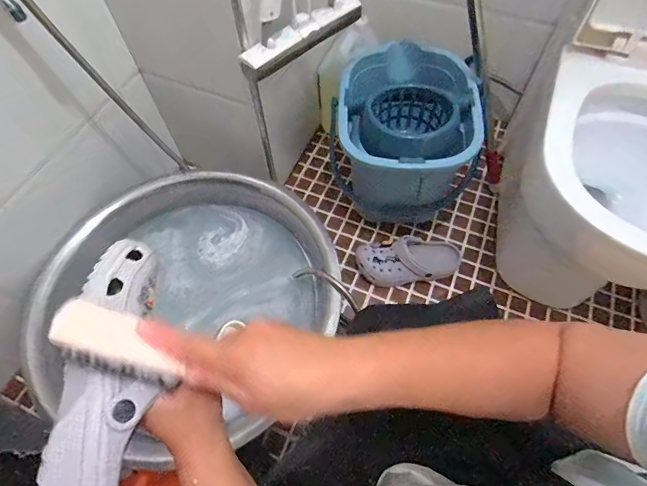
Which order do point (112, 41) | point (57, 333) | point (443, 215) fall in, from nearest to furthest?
point (57, 333), point (112, 41), point (443, 215)

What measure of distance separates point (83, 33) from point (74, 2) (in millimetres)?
52

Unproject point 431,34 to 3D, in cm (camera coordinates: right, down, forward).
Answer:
(29.6, -57.0, 104.8)

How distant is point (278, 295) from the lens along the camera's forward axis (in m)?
0.829

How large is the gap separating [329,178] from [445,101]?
1.232ft

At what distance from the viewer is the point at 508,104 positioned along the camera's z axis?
1.091m

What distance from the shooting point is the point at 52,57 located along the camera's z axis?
66.0 centimetres

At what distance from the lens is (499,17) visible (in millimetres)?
1029

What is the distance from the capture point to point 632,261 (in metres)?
0.553

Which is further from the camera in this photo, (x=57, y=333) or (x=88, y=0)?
(x=88, y=0)

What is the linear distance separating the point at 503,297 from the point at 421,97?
1.635ft

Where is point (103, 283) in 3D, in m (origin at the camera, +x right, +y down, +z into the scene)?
(-0.178, 0.033, 0.310)

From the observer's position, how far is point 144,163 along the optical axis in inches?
37.66

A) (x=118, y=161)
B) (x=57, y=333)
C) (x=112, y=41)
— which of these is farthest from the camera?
(x=118, y=161)

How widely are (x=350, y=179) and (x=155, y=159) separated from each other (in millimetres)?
511

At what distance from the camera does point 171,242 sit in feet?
2.988

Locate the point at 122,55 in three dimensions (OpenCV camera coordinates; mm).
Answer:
(-422, -393, 802)

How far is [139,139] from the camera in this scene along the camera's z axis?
3.047 feet

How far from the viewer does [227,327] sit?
2.596ft

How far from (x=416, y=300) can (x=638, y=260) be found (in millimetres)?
443

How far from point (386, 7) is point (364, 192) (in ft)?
1.685

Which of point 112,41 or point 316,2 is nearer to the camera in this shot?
point 316,2

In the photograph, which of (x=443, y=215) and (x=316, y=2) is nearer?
(x=316, y=2)
